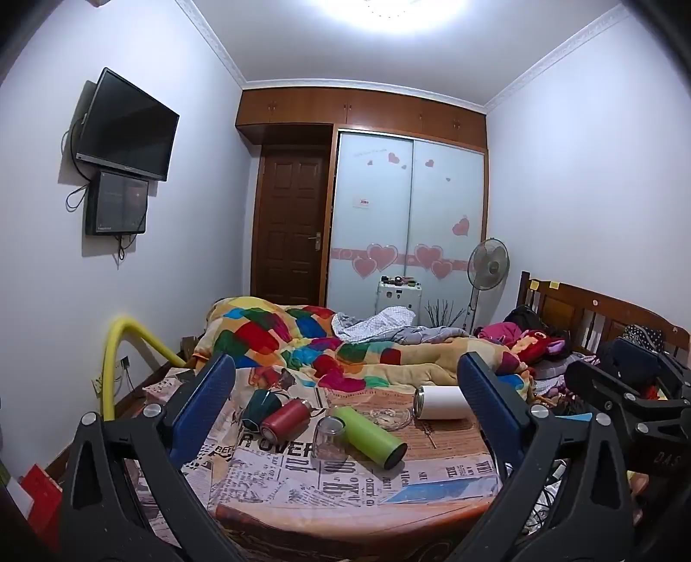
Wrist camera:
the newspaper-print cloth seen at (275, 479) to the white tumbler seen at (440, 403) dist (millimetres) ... 383
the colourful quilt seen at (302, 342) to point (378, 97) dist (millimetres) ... 2328
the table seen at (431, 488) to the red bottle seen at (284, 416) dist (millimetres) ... 324
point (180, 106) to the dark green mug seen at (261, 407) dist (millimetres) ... 1846
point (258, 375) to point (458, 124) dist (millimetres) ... 2722
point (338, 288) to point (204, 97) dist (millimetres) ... 2056
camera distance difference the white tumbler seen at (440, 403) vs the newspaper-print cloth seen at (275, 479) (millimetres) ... 163
